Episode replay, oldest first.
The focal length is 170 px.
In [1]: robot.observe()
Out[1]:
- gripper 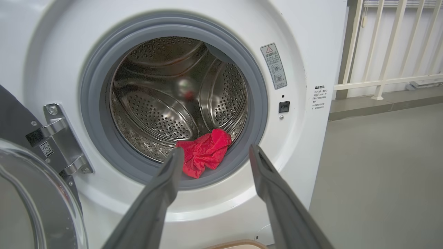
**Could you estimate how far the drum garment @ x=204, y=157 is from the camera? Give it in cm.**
It's about 37.9cm away.

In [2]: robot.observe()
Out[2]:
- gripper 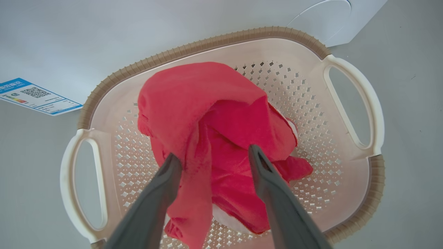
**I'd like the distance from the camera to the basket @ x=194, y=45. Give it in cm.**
Roughly 18.9cm.

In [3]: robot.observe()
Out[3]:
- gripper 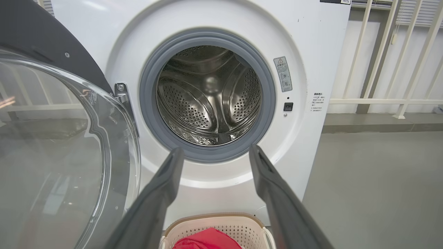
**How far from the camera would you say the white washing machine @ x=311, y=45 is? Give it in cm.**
34.0cm or so.

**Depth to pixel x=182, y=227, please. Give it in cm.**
Looks like 46.7cm.

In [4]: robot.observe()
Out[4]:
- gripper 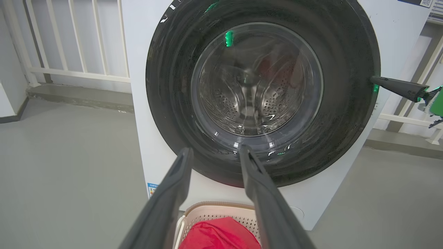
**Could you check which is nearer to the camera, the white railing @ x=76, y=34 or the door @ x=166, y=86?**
I'd say the door.

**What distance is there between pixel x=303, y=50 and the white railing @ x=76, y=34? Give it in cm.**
Roughly 143.9cm.

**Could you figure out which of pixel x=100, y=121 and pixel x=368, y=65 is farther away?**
pixel x=100, y=121

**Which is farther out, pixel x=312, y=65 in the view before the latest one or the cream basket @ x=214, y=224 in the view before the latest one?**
It would be the cream basket @ x=214, y=224 in the view before the latest one.

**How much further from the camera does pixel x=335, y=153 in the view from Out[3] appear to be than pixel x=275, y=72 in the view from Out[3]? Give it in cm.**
The gap is 63.9cm.

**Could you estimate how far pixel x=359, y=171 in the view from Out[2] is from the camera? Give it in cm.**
About 16.3cm.

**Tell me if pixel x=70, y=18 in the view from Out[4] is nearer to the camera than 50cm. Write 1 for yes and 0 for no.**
0

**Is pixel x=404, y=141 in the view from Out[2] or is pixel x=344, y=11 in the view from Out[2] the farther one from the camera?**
It would be pixel x=404, y=141 in the view from Out[2].

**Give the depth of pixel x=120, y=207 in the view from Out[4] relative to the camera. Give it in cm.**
57.6cm from the camera.

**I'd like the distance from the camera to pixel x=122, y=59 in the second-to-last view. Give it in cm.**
Roughly 35.0cm.

